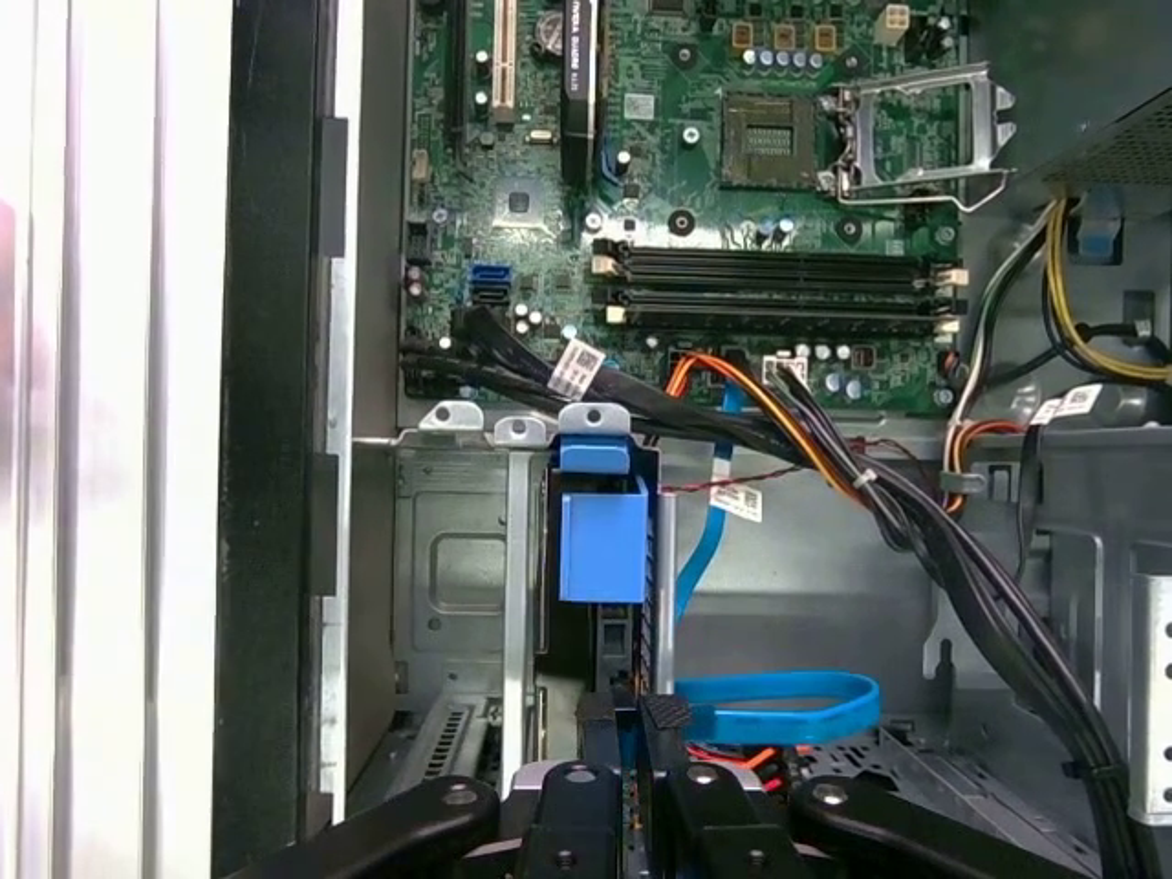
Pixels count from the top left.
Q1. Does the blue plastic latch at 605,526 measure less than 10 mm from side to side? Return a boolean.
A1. False

